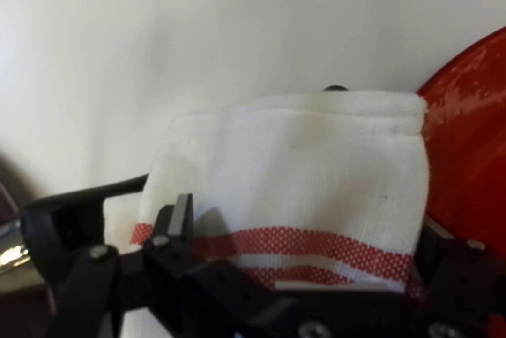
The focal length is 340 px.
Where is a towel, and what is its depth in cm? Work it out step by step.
Position in the image: (300, 167)
Edges: (146, 184), (427, 192)
Span in pixels = sqrt((427 - 146)^2 + (192 - 184)^2) = 281 px
Actual span: about 11.7 cm
Distance from the camera = focal length * actual span / span in pixels = 340 * 11.7 / 281 = 14.2 cm
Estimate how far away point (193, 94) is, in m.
0.21
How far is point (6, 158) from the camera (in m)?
0.22
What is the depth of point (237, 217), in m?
0.14
